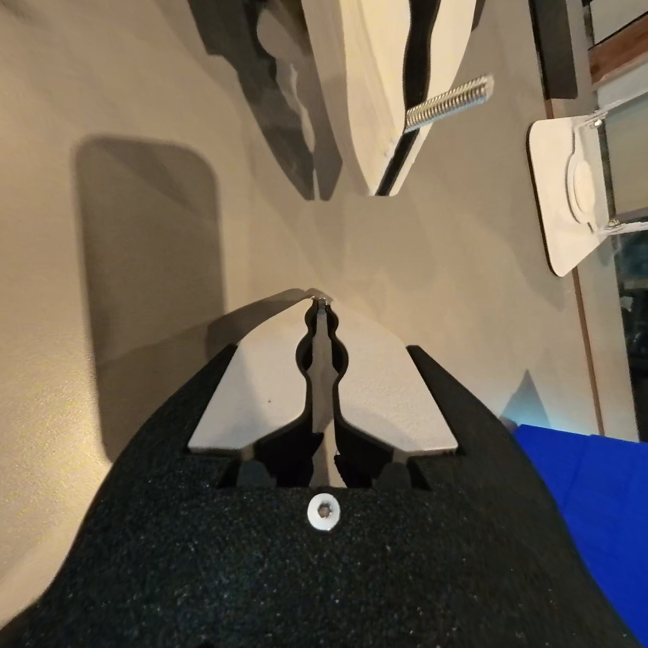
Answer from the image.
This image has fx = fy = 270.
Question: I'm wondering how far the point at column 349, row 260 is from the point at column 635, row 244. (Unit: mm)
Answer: 4334

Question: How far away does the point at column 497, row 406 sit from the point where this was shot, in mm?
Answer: 246

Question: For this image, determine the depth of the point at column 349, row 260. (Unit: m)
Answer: 0.162

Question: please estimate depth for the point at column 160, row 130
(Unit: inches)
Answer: 4.4

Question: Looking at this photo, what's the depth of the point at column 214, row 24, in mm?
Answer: 123

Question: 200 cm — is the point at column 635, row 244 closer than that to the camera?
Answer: nope

